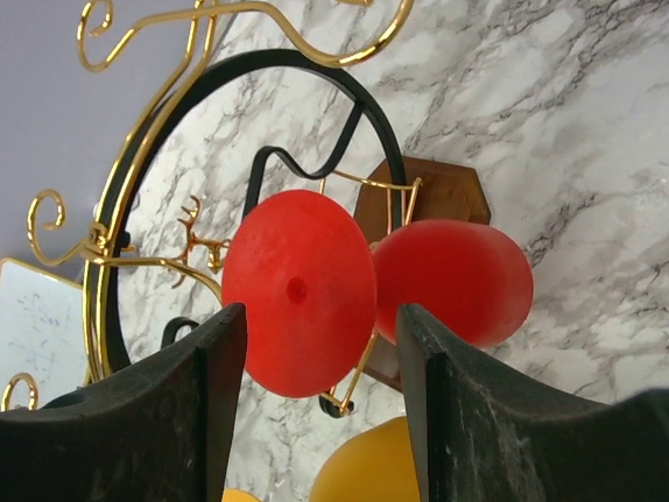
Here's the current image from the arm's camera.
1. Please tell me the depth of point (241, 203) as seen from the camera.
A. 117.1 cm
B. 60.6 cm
B.
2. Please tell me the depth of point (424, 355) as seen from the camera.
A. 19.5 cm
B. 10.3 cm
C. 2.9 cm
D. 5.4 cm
B.
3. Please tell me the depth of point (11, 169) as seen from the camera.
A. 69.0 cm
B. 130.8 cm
A.
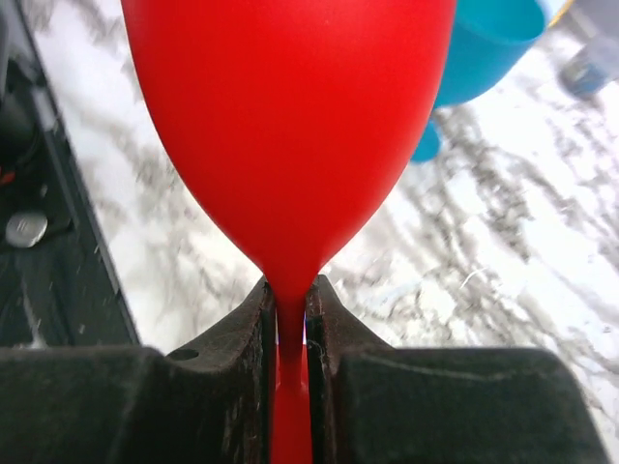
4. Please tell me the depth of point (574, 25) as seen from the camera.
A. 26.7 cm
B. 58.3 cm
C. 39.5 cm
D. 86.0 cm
B.
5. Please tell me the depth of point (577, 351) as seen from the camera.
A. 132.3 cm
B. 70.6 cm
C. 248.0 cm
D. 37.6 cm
D.
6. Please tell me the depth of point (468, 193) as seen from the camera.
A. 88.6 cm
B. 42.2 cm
B.
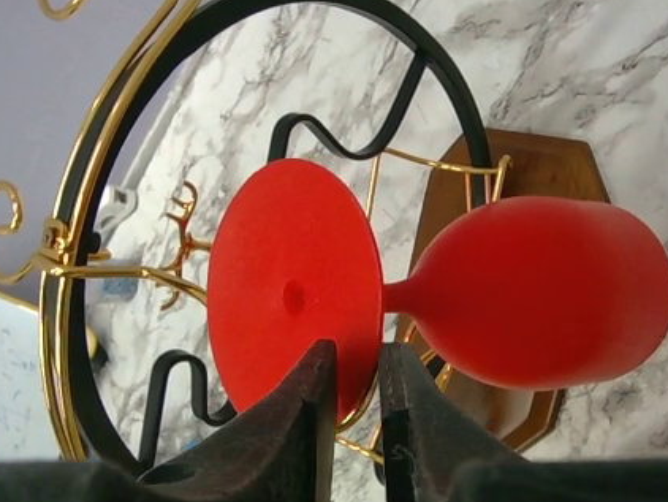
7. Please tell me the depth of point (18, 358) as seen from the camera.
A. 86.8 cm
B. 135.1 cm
A.
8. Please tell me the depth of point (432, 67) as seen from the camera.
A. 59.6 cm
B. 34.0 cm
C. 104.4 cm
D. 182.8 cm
B.
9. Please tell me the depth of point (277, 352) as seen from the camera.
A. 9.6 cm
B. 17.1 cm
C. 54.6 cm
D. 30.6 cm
B.
